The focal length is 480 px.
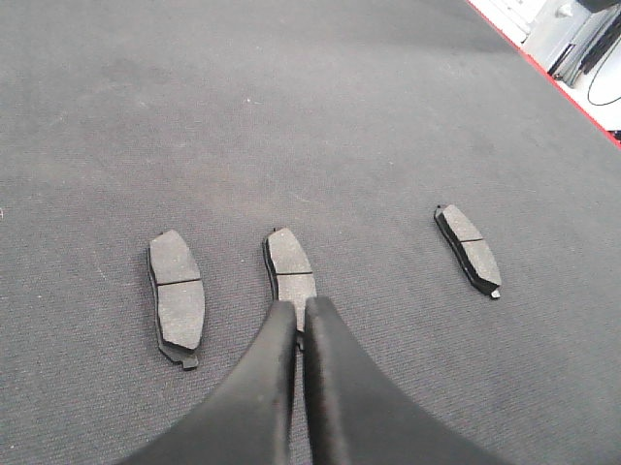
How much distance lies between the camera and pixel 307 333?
0.352 feet

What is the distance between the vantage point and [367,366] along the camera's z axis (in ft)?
0.285

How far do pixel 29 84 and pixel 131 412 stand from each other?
0.328 metres

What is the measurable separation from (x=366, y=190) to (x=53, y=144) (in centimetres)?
29.9

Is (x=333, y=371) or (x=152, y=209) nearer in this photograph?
(x=333, y=371)

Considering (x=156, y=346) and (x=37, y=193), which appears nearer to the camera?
(x=156, y=346)

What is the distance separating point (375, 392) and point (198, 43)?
22.94 inches

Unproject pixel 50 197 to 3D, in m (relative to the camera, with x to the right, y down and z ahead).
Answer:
(-0.198, -0.013, 0.382)

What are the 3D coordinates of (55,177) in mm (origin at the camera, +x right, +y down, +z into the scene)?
(-201, -29, 395)

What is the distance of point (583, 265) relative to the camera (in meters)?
0.538

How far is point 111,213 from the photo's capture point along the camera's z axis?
0.389 m

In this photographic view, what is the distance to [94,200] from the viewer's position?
0.393 m

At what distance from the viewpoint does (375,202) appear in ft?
1.630

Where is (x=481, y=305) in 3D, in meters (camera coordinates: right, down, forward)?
(0.169, 0.087, 0.451)

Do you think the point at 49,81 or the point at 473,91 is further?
the point at 473,91

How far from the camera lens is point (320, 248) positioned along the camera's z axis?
434 millimetres

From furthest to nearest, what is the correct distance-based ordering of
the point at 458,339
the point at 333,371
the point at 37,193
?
the point at 458,339 > the point at 37,193 > the point at 333,371

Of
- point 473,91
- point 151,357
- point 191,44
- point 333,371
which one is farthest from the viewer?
point 473,91

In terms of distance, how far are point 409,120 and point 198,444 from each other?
603mm

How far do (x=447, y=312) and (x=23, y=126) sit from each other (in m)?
0.409

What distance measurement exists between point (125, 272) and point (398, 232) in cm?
26.0

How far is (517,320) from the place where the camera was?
17.88 inches

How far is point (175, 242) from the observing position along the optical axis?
0.375 metres
